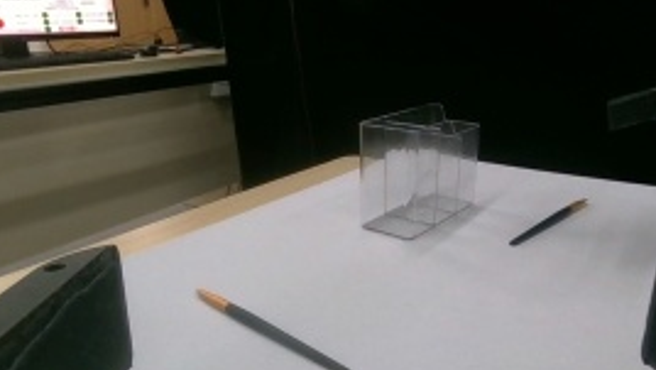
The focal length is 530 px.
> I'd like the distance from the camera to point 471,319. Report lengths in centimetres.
approx. 35 cm
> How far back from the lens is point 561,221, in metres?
approx. 0.51 m
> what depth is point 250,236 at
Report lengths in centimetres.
approx. 49 cm
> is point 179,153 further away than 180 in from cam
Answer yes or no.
no
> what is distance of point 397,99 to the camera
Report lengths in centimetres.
approx. 134 cm
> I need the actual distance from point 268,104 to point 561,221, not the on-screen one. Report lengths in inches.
approx. 44 in
